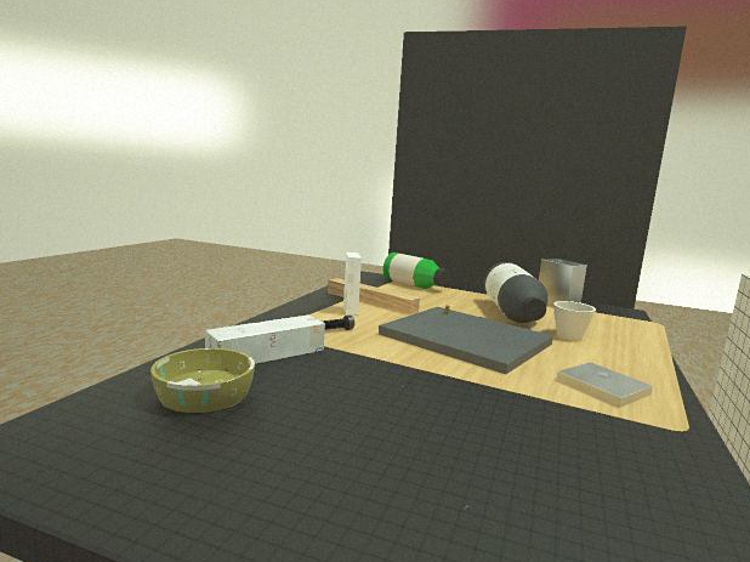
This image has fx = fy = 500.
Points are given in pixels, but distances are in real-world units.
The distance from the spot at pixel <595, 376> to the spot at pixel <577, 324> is 14.5 centimetres.
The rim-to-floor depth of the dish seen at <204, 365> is 2.0 centimetres.
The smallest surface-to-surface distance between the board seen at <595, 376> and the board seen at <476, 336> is 4.4 centimetres.
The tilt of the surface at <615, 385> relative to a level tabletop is 0 degrees.
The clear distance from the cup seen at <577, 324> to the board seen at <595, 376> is 10.0 centimetres.
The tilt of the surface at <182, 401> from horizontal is 76 degrees.
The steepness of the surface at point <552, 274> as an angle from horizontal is 90 degrees.
